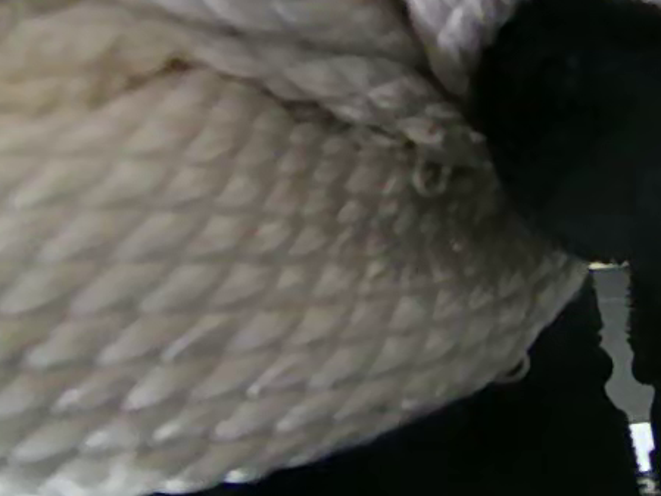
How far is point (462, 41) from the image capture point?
0.255ft

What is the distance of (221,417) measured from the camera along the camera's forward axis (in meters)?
0.073

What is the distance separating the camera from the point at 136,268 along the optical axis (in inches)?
2.69

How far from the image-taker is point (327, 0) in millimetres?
75

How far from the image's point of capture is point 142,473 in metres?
0.072

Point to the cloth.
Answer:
(65, 134)

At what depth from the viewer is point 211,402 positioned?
0.072m

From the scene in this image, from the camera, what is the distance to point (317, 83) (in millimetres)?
77
